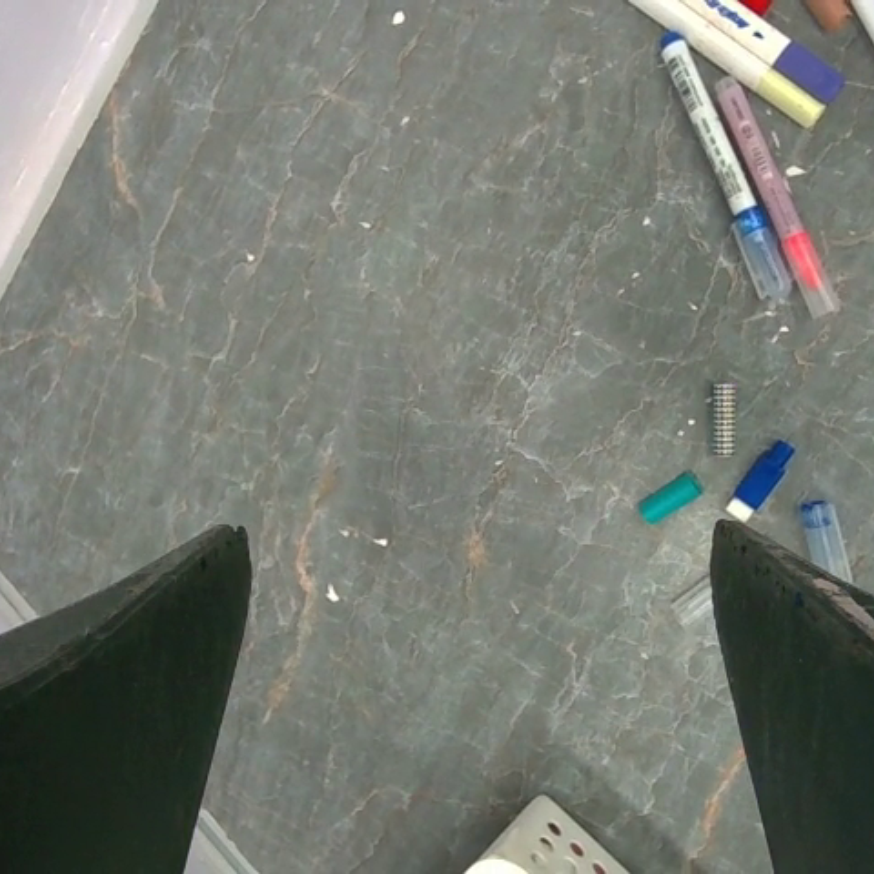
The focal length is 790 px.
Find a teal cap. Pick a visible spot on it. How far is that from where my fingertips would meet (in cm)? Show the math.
Where the fingertips would meet: at (477, 538), depth ≈ 14.9 cm
Teal cap: at (670, 494), depth ≈ 38.3 cm
Forward = object depth - fingertip depth = 38.3 - 14.9 = 23.4 cm
Right of the fingertips ≈ 9.1 cm
Down from the fingertips ≈ 0.8 cm
Straight-line distance = √(forward² + right² + down²) = √(23.4² + 9.1² + 0.8²) = 25.1 cm
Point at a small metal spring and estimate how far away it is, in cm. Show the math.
Position in the image: (725, 419)
Opposite edges: (722, 383), (722, 456)
Size in the image = 456 - 383 = 73 px
Physical size ≈ 3.5 cm
Distance from the camera = focal length · physical size / size in the image = 790 · 3.5 / 73 = 37.9 cm
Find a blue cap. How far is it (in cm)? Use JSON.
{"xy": [762, 481], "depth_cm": 36.6}
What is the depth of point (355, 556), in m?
0.458
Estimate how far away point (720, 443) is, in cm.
37.6
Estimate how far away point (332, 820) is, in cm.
47.7
